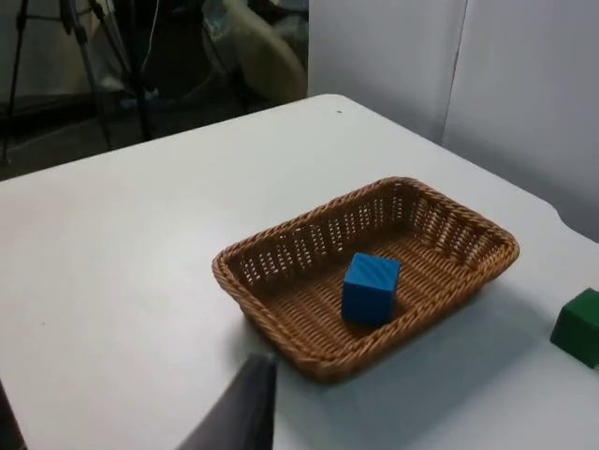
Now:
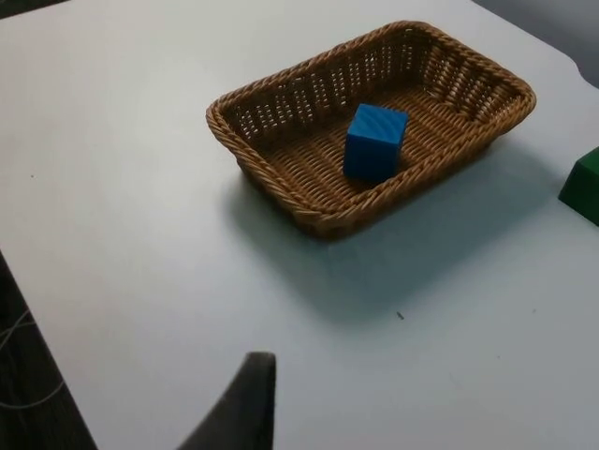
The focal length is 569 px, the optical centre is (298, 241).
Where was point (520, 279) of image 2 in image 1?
[519, 425]
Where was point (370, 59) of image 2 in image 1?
[363, 210]
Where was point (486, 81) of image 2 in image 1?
[471, 230]
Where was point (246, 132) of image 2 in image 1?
[249, 279]
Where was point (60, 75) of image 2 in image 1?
[77, 226]
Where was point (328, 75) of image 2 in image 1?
[325, 225]
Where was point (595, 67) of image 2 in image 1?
[575, 212]
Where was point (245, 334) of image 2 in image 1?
out of view
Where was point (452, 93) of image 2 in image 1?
[441, 240]
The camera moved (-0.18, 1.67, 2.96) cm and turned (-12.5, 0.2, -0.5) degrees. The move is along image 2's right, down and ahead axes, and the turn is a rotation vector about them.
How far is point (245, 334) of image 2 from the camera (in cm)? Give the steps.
Match in image 1: out of view, so can't triangulate
Depth ~ 46.1 cm
